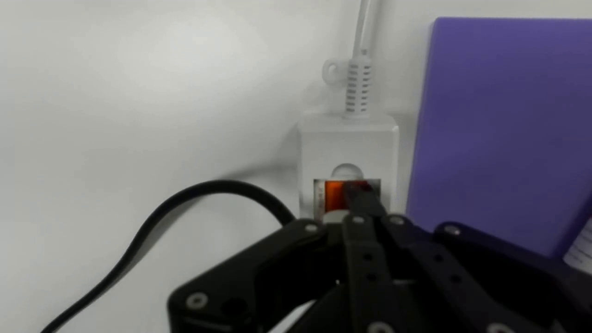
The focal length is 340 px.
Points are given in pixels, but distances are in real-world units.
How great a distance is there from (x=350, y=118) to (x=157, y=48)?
0.383ft

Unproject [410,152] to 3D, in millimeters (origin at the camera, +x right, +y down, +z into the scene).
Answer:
(68, -10, 203)

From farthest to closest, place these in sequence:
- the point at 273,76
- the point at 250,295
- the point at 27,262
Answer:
the point at 27,262
the point at 273,76
the point at 250,295

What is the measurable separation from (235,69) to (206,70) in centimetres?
1.7

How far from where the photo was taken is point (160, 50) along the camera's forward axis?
194mm

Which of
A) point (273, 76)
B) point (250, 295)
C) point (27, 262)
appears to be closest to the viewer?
point (250, 295)

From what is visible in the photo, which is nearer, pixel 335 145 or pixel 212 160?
pixel 335 145

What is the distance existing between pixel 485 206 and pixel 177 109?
0.643 ft

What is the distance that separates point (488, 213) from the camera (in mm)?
209

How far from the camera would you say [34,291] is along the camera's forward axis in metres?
0.253

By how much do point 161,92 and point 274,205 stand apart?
95mm

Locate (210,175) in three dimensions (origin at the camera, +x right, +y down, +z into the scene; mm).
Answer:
(-55, 5, 216)

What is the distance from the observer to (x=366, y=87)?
17.6 cm

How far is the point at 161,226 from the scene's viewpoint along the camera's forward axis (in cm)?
23.0

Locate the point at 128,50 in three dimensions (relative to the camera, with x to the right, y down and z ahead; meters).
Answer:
(-0.097, -0.068, 0.195)

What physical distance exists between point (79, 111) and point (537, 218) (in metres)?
0.288

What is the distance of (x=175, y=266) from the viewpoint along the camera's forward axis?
9.40 inches

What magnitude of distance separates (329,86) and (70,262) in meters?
0.220

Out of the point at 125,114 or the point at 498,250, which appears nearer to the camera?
the point at 498,250

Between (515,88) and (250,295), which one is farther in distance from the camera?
(515,88)

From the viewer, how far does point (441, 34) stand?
0.593 ft

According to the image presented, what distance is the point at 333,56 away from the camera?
0.189 meters

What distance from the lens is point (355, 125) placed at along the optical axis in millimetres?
168
